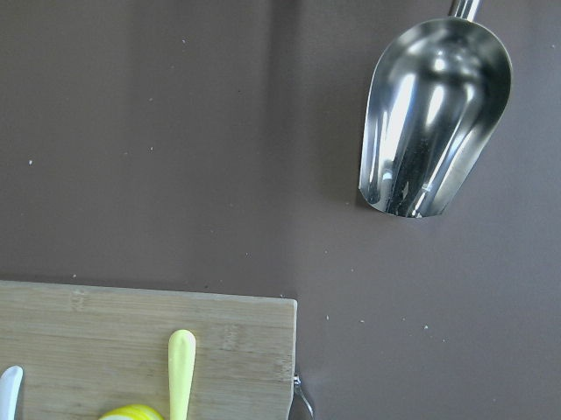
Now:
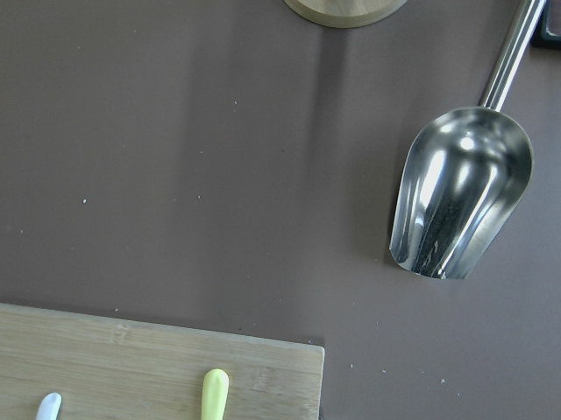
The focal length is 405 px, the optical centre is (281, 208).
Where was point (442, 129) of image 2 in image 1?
[409, 50]
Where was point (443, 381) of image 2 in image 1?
[426, 326]
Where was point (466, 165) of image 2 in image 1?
[439, 90]
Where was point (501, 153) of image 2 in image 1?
[477, 71]
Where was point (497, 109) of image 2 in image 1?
[469, 18]
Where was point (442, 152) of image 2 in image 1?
[411, 77]
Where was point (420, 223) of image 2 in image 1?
[391, 159]
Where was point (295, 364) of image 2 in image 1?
[266, 319]
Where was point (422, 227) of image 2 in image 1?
[393, 163]
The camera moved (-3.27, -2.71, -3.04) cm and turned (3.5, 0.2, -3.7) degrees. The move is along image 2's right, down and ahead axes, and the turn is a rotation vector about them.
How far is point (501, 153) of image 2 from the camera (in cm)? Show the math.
Same point in image 1: (477, 71)
Lens distortion: small
Without the rotation = (477, 71) rotated by (-3.5, -0.2, 3.7) degrees = (479, 111)
Shift in y = 111 − 153 = -42 px
Pixels from centre = 111 − 208 = -97 px
Depth = (focal length × move down − pixels from centre × move ahead) ÷ shift = (405 × (-2.71) − (-97) × (-3.04)) ÷ (-42) = (-1097.55 − 294.88) ÷ (-42) = -1392.43 ÷ (-42) = 33.2 cm
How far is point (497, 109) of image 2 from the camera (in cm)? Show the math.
Same point in image 1: (469, 18)
Lens distortion: small
Without the rotation = (469, 18) rotated by (-3.5, -0.2, 3.7) degrees = (473, 60)
Shift in y = 60 − 109 = -49 px
Pixels from centre = 60 − 208 = -148 px
Depth = (focal length × move down − pixels from centre × move ahead) ÷ shift = (405 × (-2.71) − (-148) × (-3.04)) ÷ (-49) = (-1097.55 − 449.92) ÷ (-49) = -1547.47 ÷ (-49) = 31.6 cm
